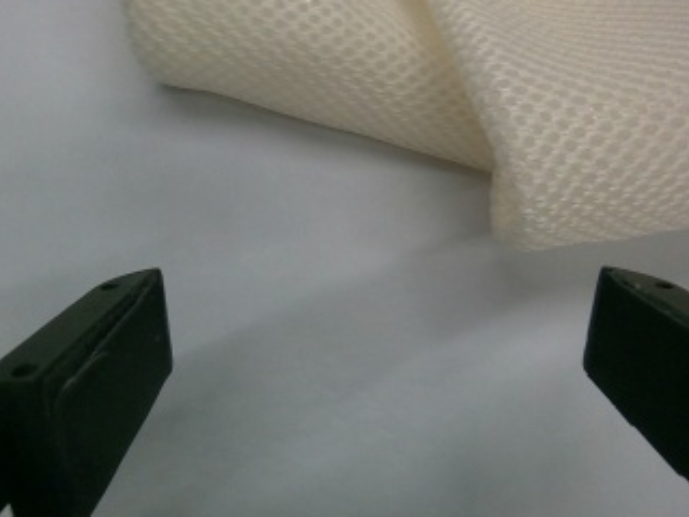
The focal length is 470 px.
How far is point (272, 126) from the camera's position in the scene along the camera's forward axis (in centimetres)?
16.4

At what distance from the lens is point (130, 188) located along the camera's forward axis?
0.144m

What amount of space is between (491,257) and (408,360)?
4.8 cm

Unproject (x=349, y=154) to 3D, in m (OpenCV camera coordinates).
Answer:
(0.002, -0.037, 0.165)

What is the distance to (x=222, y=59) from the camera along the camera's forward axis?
0.471 ft

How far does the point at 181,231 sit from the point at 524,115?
0.105 metres

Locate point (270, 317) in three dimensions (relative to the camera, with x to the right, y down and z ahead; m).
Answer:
(-0.022, 0.017, 0.137)

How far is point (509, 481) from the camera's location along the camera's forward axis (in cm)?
12.9

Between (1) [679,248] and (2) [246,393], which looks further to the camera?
(1) [679,248]

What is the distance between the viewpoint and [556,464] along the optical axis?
0.135m

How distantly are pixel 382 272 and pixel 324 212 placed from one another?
0.091 feet

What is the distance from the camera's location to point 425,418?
0.132 m

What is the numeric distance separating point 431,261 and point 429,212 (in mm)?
19

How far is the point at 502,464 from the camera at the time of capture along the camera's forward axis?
13.1cm

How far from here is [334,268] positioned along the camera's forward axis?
147 millimetres

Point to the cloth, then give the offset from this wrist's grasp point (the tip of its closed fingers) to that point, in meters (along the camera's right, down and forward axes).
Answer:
[565, 106], offset (0.055, -0.050, 0.017)
